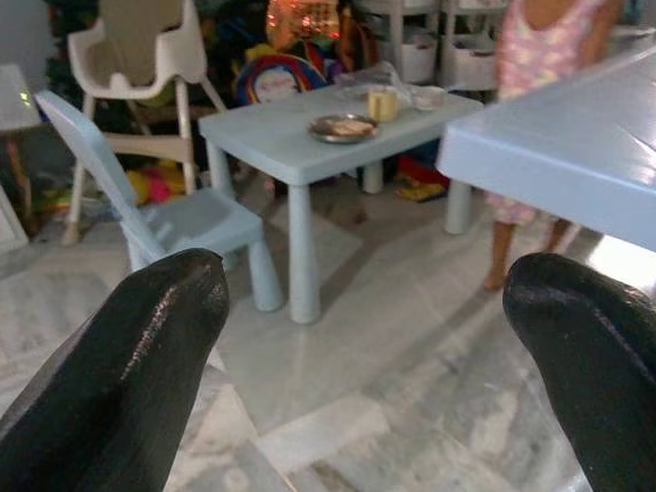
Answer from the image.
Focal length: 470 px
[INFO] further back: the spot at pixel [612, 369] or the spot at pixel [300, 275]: the spot at pixel [300, 275]
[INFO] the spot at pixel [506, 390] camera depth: 1053 millimetres
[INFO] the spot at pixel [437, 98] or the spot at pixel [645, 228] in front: the spot at pixel [645, 228]
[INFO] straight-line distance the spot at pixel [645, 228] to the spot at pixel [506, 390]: 848 millimetres
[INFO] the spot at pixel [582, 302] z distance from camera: 77 millimetres
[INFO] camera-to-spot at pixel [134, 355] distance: 65 millimetres
